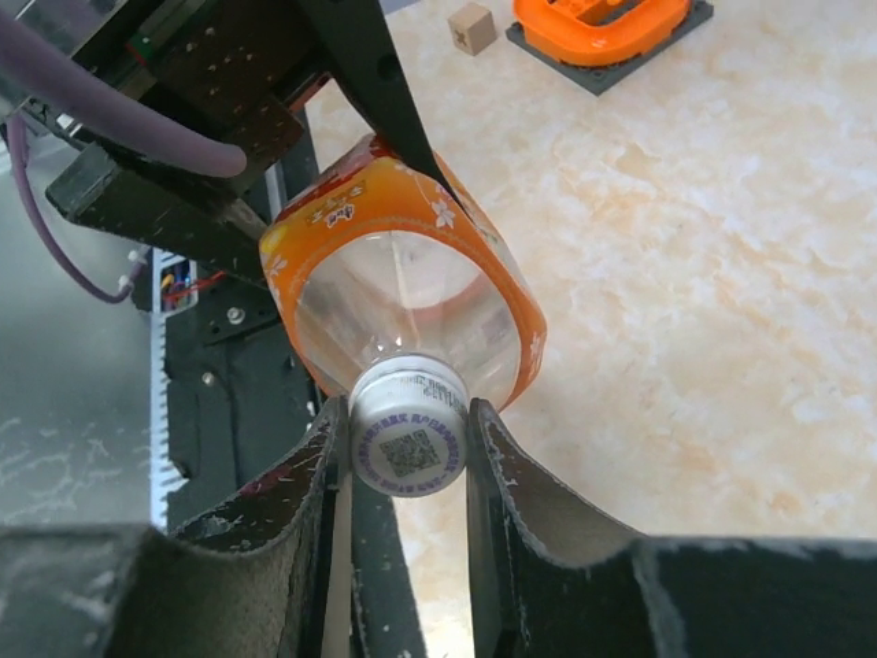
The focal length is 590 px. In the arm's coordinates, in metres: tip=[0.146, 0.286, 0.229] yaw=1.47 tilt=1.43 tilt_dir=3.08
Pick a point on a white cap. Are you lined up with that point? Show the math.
White cap: at (409, 394)
Spot straight below the gripper: (416, 414)
Gap right in the image ≈ 0.002 m
Gap up in the image ≈ -0.001 m
Image right, in the arm's axes = (cos(yaw), sin(yaw)) = (cos(1.47), sin(1.47)) = (0.101, 0.995)
Image up, in the arm's axes = (-sin(yaw), cos(yaw)) = (-0.995, 0.101)
Move = gap right × image right + gap up × image up = 0.002 × (0.101, 0.995) + (-0.001) × (-0.995, 0.101) = (0.001, 0.002) m
Goal = tip + move = (0.146, 0.286) + (0.001, 0.002) = (0.147, 0.288) m
Length of the move = √(0.001² + 0.002²) = 0.002 m
Lined up (within 0.02 m)? 0.002 < 0.02, so yes
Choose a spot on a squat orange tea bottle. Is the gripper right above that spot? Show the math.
Squat orange tea bottle: at (413, 321)
Spot straight below the gripper: (416, 414)
Gap right in the image ≈ -0.002 m
Gap up in the image ≈ 0.030 m
Image right, in the arm's axes = (cos(yaw), sin(yaw)) = (cos(1.47), sin(1.47)) = (0.101, 0.995)
Image up, in the arm's axes = (-sin(yaw), cos(yaw)) = (-0.995, 0.101)
Move = gap right × image right + gap up × image up = -0.002 × (0.101, 0.995) + 0.030 × (-0.995, 0.101) = (-0.030, 0.001) m
Goal = tip + move = (0.146, 0.286) + (-0.030, 0.001) = (0.116, 0.287) m
Length of the move = √((-0.030)² + 0.001²) = 0.030 m
Lined up (within 0.02 m)? 0.030 ≥ 0.02, so no
